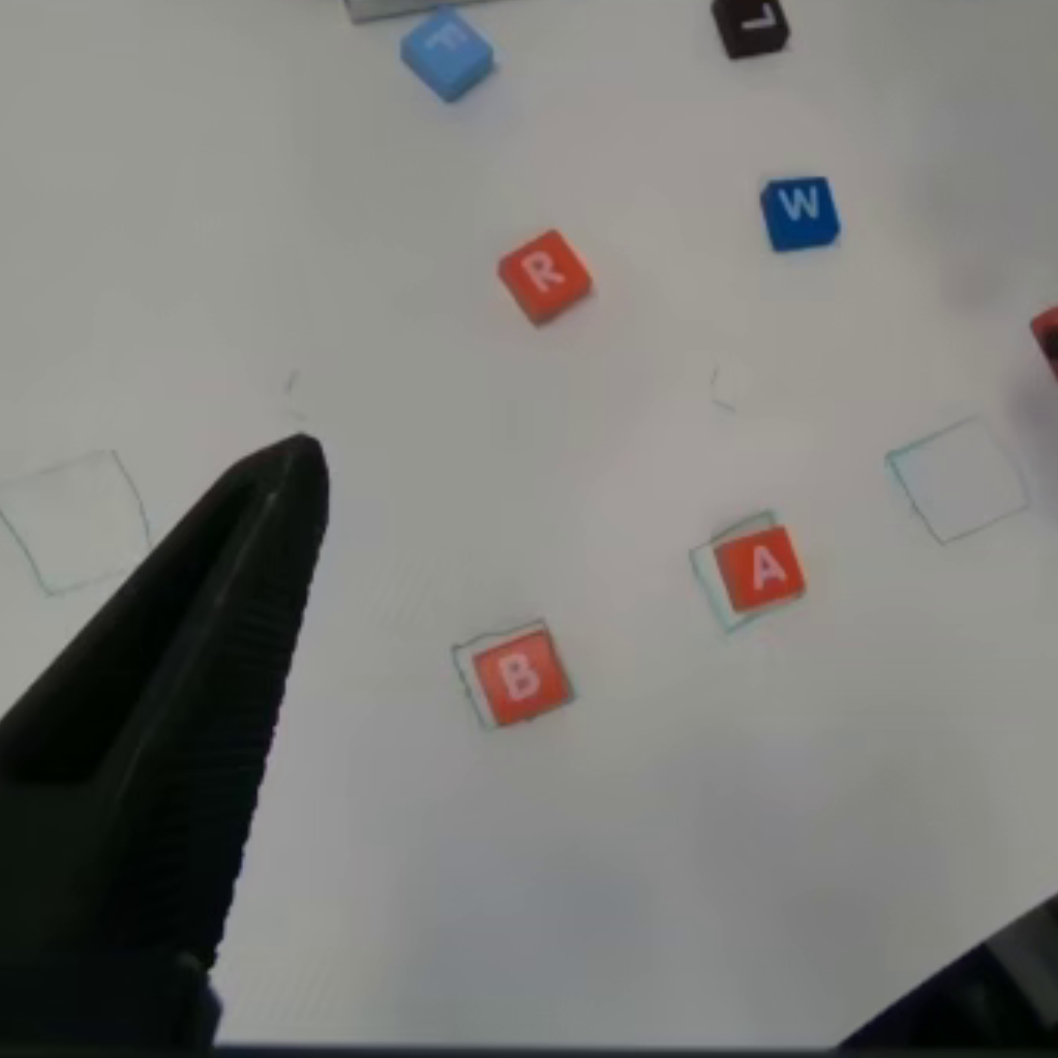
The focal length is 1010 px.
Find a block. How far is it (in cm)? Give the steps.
Pixel: (445, 51)
Endpoints: (418, 24), (475, 81)
Apparent size = sqrt((475 - 418)**2 + (81 - 24)**2) = 81 px
Actual size ~ 3.6 cm
Distance = focal length * actual size / apparent size = 1010 * 3.6 / 81 = 44.9 cm
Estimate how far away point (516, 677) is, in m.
0.40
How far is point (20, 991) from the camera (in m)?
0.07
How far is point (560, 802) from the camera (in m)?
0.41
